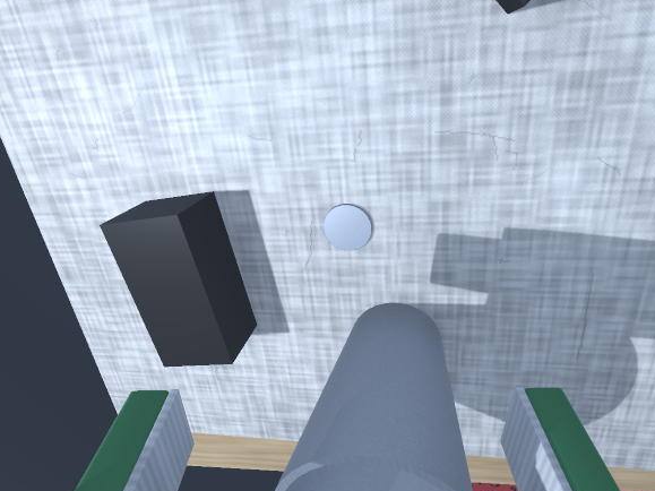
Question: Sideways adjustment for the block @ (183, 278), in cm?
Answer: It comes to 7.4 centimeters to the left.

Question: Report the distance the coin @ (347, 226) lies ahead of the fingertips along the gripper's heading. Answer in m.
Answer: I'd say 0.105 meters.

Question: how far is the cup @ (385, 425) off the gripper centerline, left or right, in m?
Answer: Approximately 0.012 meters to the right.

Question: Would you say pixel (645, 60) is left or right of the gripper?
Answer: Right!

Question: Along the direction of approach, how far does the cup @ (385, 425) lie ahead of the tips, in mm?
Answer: 12 millimeters.

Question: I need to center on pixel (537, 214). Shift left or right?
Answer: Right, as far as I can tell.

